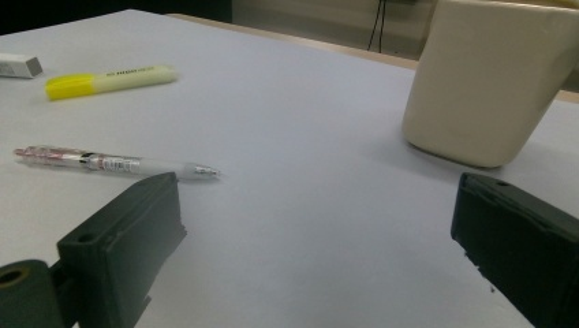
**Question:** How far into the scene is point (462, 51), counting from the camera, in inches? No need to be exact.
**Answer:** about 7 in

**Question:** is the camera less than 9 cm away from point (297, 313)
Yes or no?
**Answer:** no

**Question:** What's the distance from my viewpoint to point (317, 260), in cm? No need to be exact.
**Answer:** about 16 cm

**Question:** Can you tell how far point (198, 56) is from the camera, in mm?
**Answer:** about 383 mm

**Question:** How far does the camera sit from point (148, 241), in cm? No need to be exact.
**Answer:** about 7 cm

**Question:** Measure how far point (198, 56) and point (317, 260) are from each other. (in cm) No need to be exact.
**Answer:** about 32 cm

